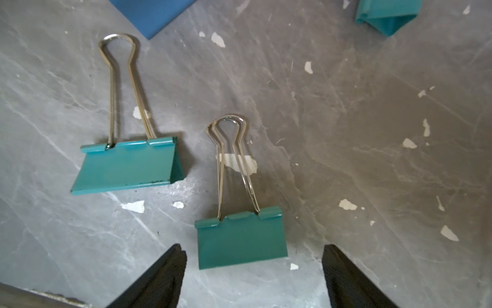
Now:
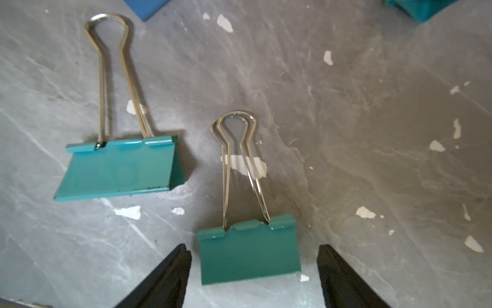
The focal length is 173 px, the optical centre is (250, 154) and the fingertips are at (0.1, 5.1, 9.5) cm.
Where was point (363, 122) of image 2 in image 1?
[342, 123]
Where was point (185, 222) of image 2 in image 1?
[184, 214]
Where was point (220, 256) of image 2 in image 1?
[216, 243]
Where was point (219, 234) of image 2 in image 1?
[215, 223]
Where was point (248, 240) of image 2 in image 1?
[240, 228]
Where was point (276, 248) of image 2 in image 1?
[265, 235]
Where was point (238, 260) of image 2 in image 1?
[232, 246]
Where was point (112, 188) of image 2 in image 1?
[120, 182]
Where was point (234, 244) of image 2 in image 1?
[228, 232]
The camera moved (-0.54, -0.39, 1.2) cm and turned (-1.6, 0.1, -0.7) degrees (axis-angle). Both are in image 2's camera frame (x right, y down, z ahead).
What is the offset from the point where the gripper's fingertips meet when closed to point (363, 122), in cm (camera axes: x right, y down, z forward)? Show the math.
Match in image 1: (342, 123)
Lens distortion: small
Without the rotation = (342, 123) rotated by (1.6, -0.1, 0.7) degrees = (343, 119)
Shift in x = 343 − 363 = -20 px
Pixels from centre = 343 − 250 = 93 px
Depth = (focal length × move right − pixels from centre × move ahead) ÷ shift = (173 × (-0.54) − 93 × 1.2) ÷ (-20) = (-93.42 − 111.6) ÷ (-20) = -205.02 ÷ (-20) = 10.3 cm
Right of the camera = (x − centre x) × depth ÷ focal length = (363 − 250) × 10.3 ÷ 173 = 6.7 cm
Down from the camera = (y − centre y) × depth ÷ focal length = (122 − 154) × 10.3 ÷ 173 = -1.9 cm
Offset = (right, down, depth) − fingertips = (6.7, -1.9, 10.3) − (0.1, 5.1, 9.5) = (6.6, -7.0, 0.8) cm
Between the fingers? no
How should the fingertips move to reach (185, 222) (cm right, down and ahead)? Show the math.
Match in image 1: (184, 214)
Lens distortion: small
Without the rotation = (184, 214) rotated by (1.6, -0.1, 0.7) degrees = (184, 208)
Shift in y = 208 − 222 = -14 px
Pixels from centre = 208 − 154 = 54 px
Depth = (focal length × move down − pixels from centre × move ahead) ÷ shift = (173 × (-0.39) − 54 × 1.2) ÷ (-14) = (-67.47 − 64.8) ÷ (-14) = -132.27 ÷ (-14) = 9.4 cm
Right of the camera ≈ -3.6 cm
Down from the camera ≈ 3.4 cm
Offset = (right, down, depth) − fingertips = (-3.6, 3.4, 9.4) − (0.1, 5.1, 9.5) = (-3.7, -1.7, -0.1) cm
Between the fingers? maybe
